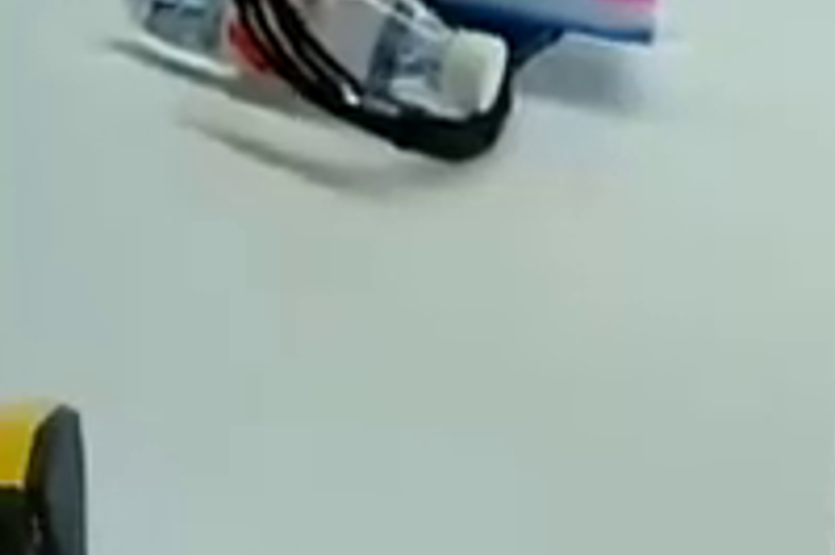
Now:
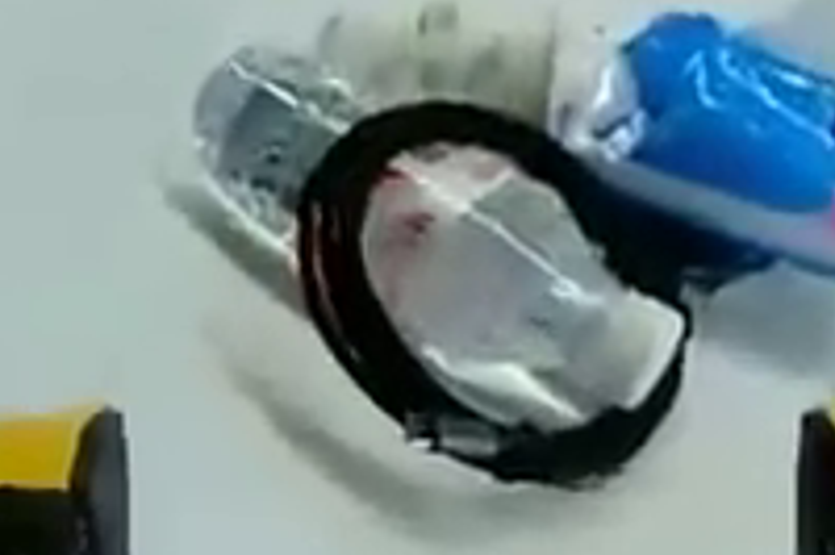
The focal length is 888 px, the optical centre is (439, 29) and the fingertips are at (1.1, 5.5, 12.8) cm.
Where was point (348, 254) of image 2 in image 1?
[275, 9]
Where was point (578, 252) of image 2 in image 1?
[425, 17]
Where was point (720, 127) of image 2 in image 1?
out of view
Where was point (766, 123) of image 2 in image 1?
out of view
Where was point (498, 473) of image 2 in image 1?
[397, 142]
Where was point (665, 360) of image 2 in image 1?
[499, 76]
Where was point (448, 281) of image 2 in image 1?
[341, 29]
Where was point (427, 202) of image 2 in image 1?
out of view
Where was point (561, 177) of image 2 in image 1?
out of view
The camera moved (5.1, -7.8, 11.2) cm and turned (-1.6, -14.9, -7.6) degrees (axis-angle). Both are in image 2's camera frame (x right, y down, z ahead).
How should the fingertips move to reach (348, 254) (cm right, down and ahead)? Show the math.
Same point in image 1: (275, 9)
Lens distortion: small
Without the rotation = (275, 9) rotated by (1.6, 14.9, 7.6) degrees = (513, -21)
Disparity in y = -21 − 254 = -275 px
Pixels from centre = -21 − 29 = -50 px
Depth = (focal length × move down − pixels from centre × move ahead) / disparity = (888 × (-7.8) − (-50) × 11.2) / (-275) = (-6926.4 − (-560)) / (-275) = -6366.4 / (-275) = 23.2 cm
Right of the camera ≈ -2.4 cm
Down from the camera ≈ 6.1 cm
Offset = (right, down, depth) − fingertips = (-2.4, 6.1, 23.2) − (1.1, 5.5, 12.8) = (-3.5, 0.6, 10.4) cm
Between the fingers? no
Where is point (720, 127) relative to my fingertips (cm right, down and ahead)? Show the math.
Same point in image 1: out of view, so can't triangulate
Depth by eye ≈ 29.4 cm
Right of the camera ≈ 9.7 cm
Down from the camera ≈ 3.4 cm
Offset = (right, down, depth) − fingertips = (9.7, 3.4, 29.4) − (1.1, 5.5, 12.8) = (8.6, -2.1, 16.6) cm
Between the fingers? no
